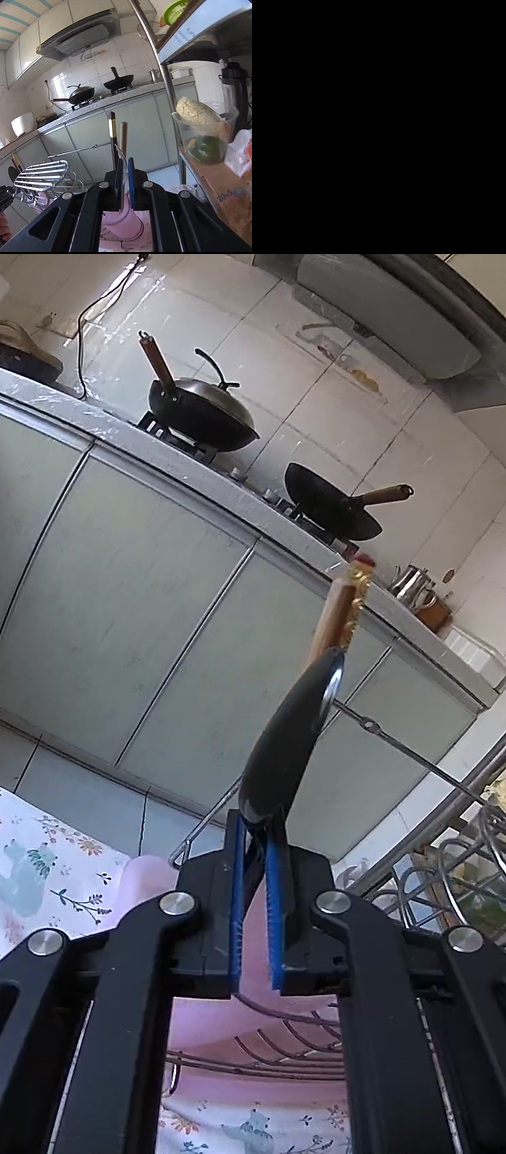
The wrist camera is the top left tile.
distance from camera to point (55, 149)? 103.5 centimetres
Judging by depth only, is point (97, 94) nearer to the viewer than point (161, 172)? no
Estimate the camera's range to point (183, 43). 18.2 centimetres
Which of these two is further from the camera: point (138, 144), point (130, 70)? point (130, 70)
